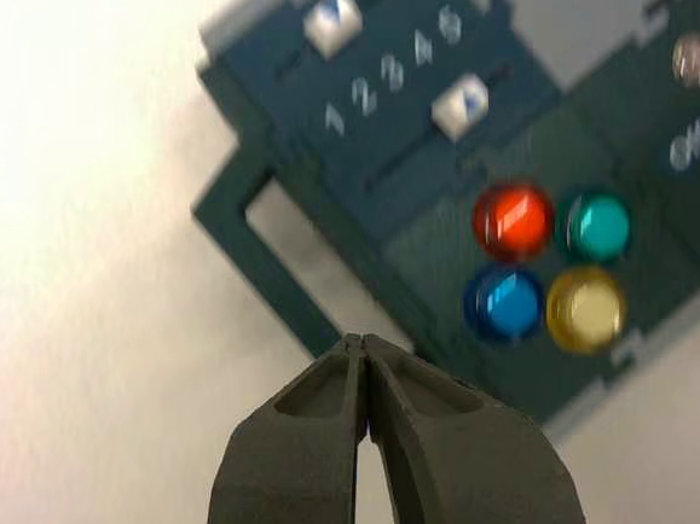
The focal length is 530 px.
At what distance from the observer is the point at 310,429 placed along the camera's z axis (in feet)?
0.275

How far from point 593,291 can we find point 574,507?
0.508 feet

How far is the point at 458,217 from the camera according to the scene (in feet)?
0.698

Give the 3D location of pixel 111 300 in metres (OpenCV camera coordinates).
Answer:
(-0.128, 0.021, 0.276)

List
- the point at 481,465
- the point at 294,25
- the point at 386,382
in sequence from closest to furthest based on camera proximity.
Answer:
1. the point at 481,465
2. the point at 386,382
3. the point at 294,25

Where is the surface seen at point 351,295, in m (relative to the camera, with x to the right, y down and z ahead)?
(0.000, 0.017, 0.262)

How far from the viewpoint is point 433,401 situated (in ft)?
0.322

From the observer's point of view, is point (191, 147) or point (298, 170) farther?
point (191, 147)

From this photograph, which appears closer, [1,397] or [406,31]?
[406,31]

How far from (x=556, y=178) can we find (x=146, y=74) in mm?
216

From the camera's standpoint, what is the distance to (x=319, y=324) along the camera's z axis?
0.211 m

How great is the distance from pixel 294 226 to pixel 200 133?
79 millimetres

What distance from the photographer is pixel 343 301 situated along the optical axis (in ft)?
0.858

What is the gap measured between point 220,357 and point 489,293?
148 millimetres

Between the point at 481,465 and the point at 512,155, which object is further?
the point at 512,155

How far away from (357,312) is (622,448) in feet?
0.585

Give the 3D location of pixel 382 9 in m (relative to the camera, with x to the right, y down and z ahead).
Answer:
(0.013, -0.100, 0.208)

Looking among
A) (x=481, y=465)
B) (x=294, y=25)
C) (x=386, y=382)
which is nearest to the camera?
(x=481, y=465)

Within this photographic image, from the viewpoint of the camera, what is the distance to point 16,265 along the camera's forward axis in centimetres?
27.6

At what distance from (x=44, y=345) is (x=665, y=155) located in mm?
314

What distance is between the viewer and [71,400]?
10.89 inches

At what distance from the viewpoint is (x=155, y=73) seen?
28.1 centimetres

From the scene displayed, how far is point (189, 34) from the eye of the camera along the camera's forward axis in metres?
0.284
